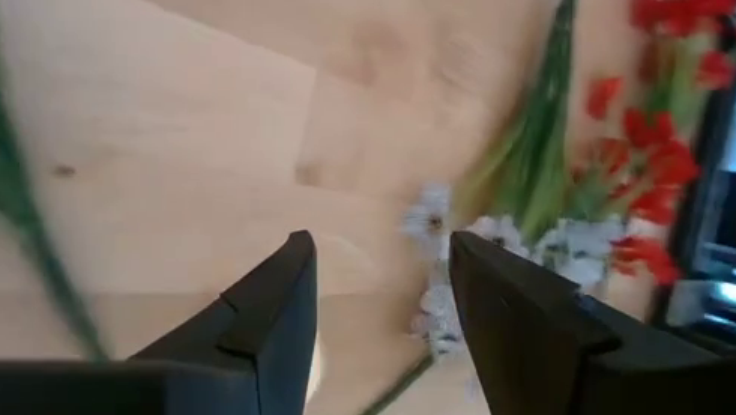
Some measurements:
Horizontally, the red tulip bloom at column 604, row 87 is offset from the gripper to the right.
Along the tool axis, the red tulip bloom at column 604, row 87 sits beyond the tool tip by 270 millimeters.
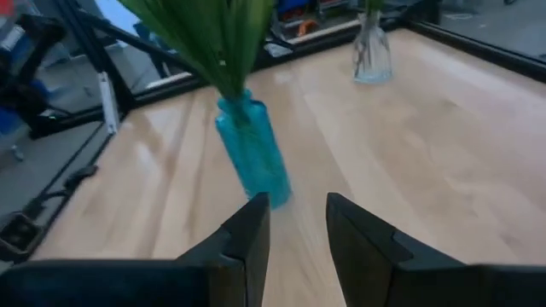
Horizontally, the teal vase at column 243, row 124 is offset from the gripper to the left.
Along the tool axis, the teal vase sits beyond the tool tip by 153 millimeters.
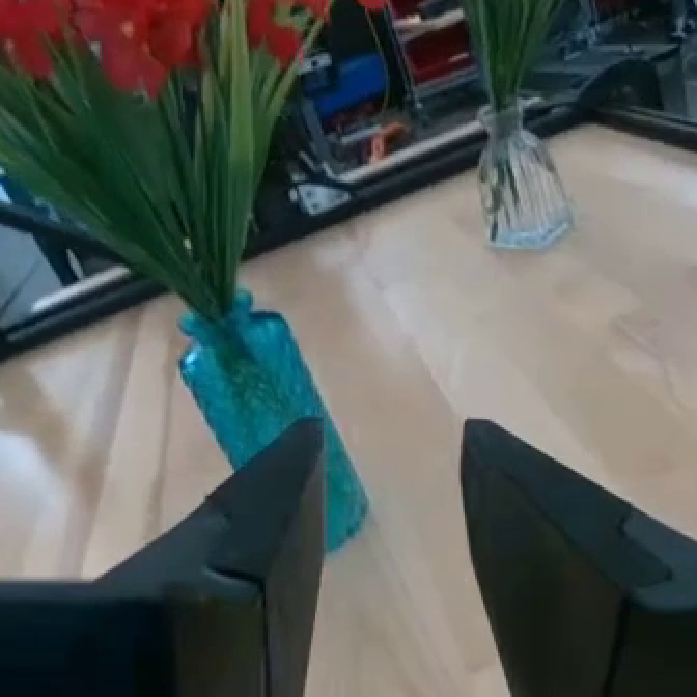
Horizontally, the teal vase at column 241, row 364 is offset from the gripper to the left.
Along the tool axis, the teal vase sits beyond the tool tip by 166 millimeters.
